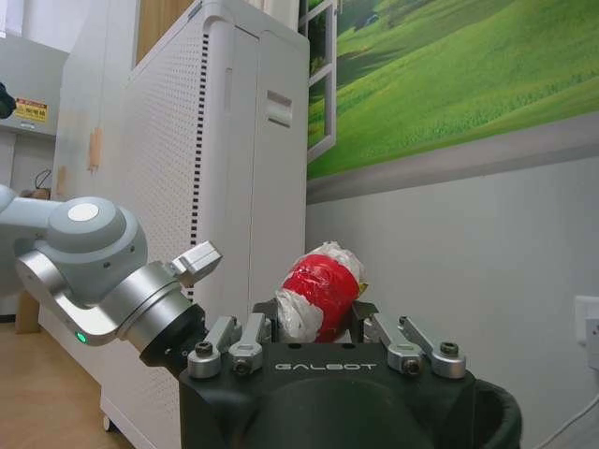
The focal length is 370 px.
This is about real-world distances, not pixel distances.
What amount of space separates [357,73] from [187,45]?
547mm

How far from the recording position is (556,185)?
717 mm

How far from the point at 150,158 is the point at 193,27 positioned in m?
0.330

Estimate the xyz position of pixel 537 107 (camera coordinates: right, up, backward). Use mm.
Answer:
(503, 249, -753)

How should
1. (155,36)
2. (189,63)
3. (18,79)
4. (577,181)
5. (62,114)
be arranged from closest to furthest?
(577,181) → (189,63) → (155,36) → (62,114) → (18,79)

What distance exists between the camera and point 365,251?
106.0 cm

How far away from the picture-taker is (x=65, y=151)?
206.4 centimetres

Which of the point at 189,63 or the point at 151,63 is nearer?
the point at 189,63

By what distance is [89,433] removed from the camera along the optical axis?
3.447 feet

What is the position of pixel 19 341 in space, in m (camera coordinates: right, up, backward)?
(-1.643, -0.686, -2.153)

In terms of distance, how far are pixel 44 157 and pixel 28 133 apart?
20.4cm

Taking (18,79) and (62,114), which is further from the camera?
(18,79)

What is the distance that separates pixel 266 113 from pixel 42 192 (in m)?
2.265

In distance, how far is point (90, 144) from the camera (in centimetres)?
157.5

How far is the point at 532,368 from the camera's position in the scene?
0.720m

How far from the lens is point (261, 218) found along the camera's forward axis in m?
0.805

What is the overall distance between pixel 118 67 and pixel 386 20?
3.222ft

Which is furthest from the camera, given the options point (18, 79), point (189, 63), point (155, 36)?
point (18, 79)

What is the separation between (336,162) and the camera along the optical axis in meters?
1.177

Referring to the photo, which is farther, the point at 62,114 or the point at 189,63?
the point at 62,114

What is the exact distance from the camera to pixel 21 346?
2.050 metres

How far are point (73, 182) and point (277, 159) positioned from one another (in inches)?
56.98

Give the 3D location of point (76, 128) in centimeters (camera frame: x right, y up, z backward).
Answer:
(-114.6, 51.4, -189.7)
